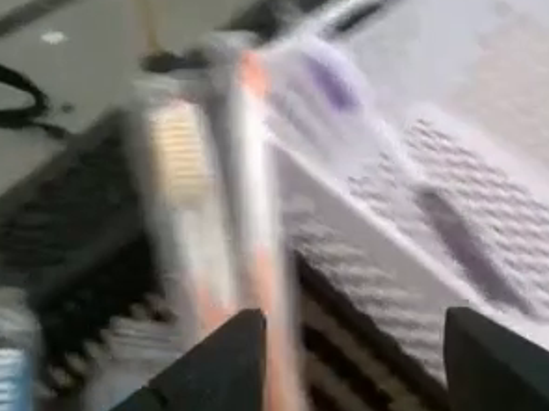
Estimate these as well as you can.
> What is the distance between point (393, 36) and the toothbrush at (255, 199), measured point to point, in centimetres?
12.1 cm
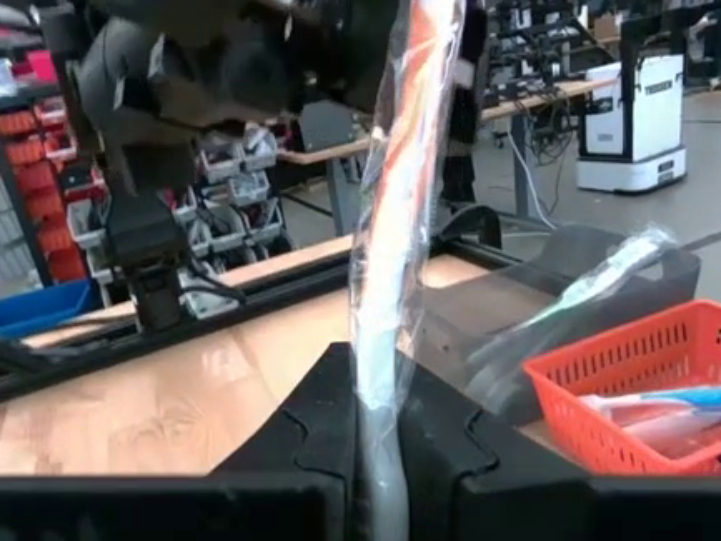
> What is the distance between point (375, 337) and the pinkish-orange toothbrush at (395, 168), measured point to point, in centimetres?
2.8 cm
